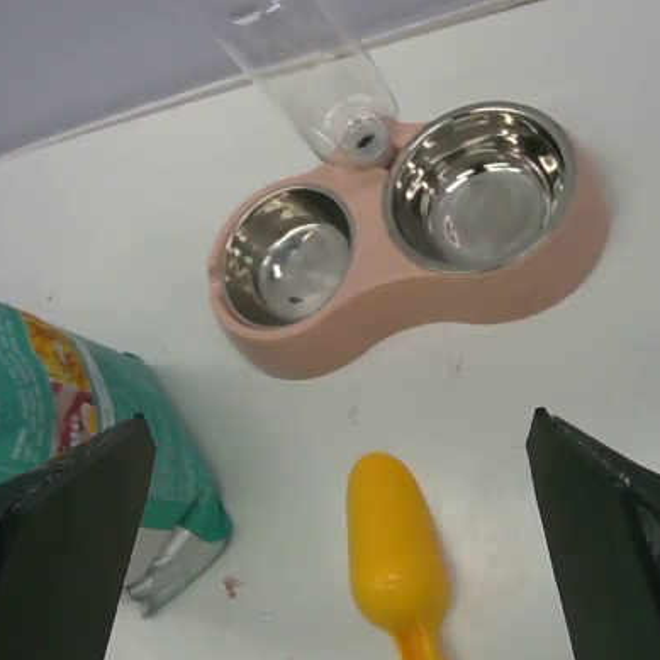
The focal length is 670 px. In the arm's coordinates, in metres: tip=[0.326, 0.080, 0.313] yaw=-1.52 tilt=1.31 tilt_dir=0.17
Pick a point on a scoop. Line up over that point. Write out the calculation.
Scoop: pixel (401, 587)
Going straight down, the gripper lands at: (553, 553)
Offset right in the image ≈ -0.085 m
Offset up in the image ≈ -0.019 m
Image right, in the arm's axes = (cos(yaw), sin(yaw)) = (cos(-1.52), sin(-1.52)) = (0.051, -0.999)
Image up, in the arm's axes = (-sin(yaw), cos(yaw)) = (0.999, 0.051)
Move = offset right × image right + offset up × image up = -0.085 × (0.051, -0.999) + (-0.019) × (0.999, 0.051) = (-0.023, 0.084) m
Target = tip + move = (0.326, 0.080) + (-0.023, 0.084) = (0.303, 0.164) m
Distance to move = √((-0.023)² + 0.084²) = 0.087 m
Already lined up (within 0.02 m)? 0.087 ≥ 0.02, so no
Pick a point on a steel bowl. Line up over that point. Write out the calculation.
Steel bowl: pixel (481, 185)
Going straight down, the gripper lands at: (553, 553)
Offset right in the image ≈ -0.016 m
Offset up in the image ≈ 0.251 m
Image right, in the arm's axes = (cos(yaw), sin(yaw)) = (cos(-1.52), sin(-1.52)) = (0.051, -0.999)
Image up, in the arm's axes = (-sin(yaw), cos(yaw)) = (0.999, 0.051)
Move = offset right × image right + offset up × image up = -0.016 × (0.051, -0.999) + 0.251 × (0.999, 0.051) = (0.250, 0.029) m
Target = tip + move = (0.326, 0.080) + (0.250, 0.029) = (0.576, 0.109) m
Distance to move = √(0.250² + 0.029²) = 0.252 m
Already lined up (within 0.02 m)? 0.252 ≥ 0.02, so no
